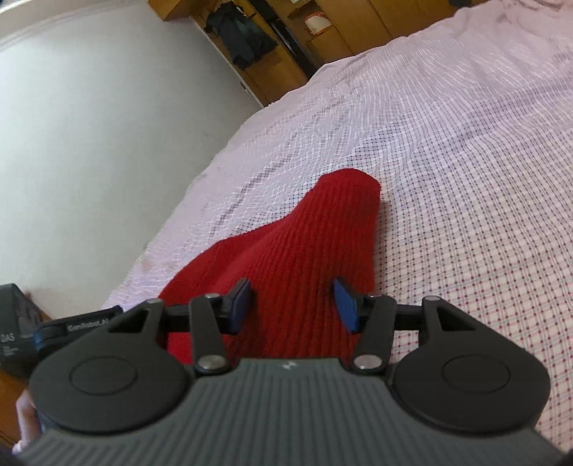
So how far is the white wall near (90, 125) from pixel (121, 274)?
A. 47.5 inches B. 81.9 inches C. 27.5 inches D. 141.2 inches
A.
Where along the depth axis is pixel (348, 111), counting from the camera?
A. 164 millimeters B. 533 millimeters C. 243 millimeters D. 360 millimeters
B.
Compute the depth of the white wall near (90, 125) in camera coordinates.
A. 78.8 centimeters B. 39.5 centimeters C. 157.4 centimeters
C.
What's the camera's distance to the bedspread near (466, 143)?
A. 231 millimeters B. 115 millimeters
A.
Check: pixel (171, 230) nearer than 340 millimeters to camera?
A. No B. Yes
A.
